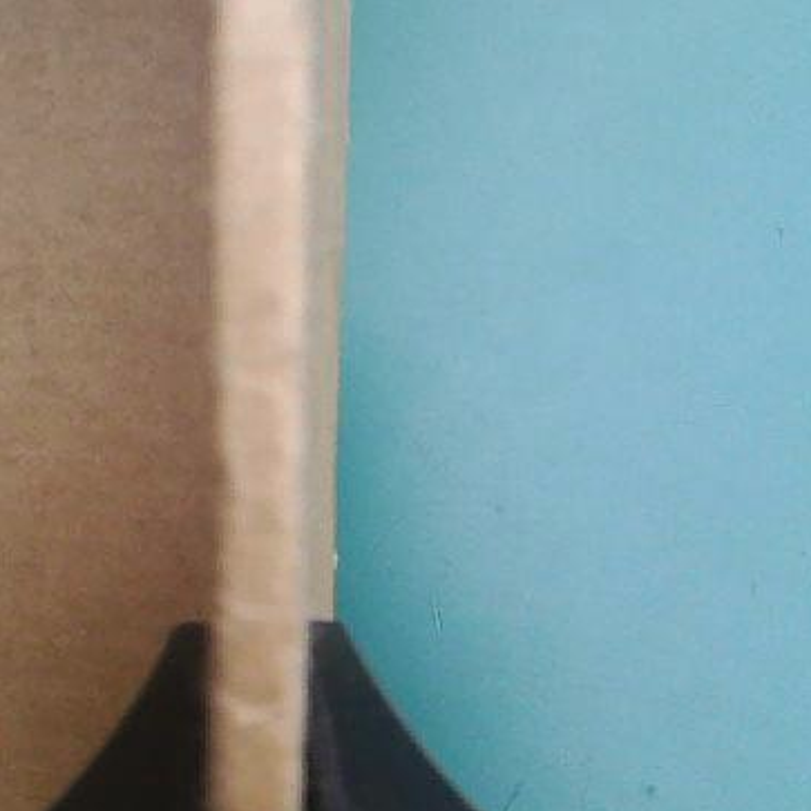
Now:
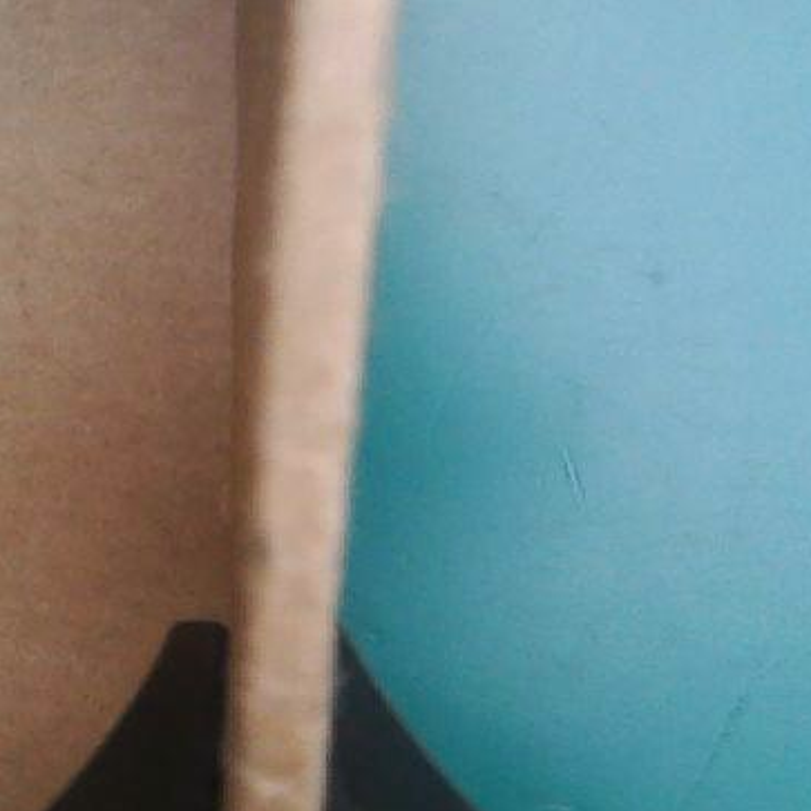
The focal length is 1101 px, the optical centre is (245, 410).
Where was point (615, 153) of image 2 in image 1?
[500, 429]
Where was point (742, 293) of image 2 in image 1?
[562, 521]
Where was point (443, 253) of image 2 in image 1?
[397, 464]
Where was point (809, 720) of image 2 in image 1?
[576, 799]
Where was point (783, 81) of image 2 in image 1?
[595, 410]
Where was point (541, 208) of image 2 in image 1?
[455, 451]
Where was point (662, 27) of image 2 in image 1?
[533, 370]
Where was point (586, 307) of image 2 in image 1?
[473, 511]
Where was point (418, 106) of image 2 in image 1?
[397, 382]
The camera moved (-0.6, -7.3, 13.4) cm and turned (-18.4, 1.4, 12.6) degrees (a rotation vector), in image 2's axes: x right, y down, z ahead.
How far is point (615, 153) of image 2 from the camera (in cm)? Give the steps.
In image 1: (500, 429)
Lens distortion: small
With the camera's turn undone = (500, 429) rotated by (18.4, -1.4, -12.6) degrees = (443, 11)
Shift in x = 443 - 615 = -172 px
Pixels from centre = 443 - 245 = 198 px
Depth = (focal length · move right - pixels from centre · move ahead) / shift = (1101 · (-0.6) - 198 · 13.4) / (-172) = (-660.6 - 2653.2) / (-172) = -3313.8 / (-172) = 19.3 cm
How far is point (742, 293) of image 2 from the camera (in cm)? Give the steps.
In image 1: (562, 521)
Lens distortion: small
With the camera's turn undone = (562, 521) rotated by (18.4, -1.4, -12.6) degrees = (519, 95)
Shift in x = 519 - 742 = -223 px
Pixels from centre = 519 - 245 = 274 px
Depth = (focal length · move right - pixels from centre · move ahead) / shift = (1101 · (-0.6) - 274 · 13.4) / (-223) = (-660.6 - 3671.6) / (-223) = -4332.2 / (-223) = 19.4 cm
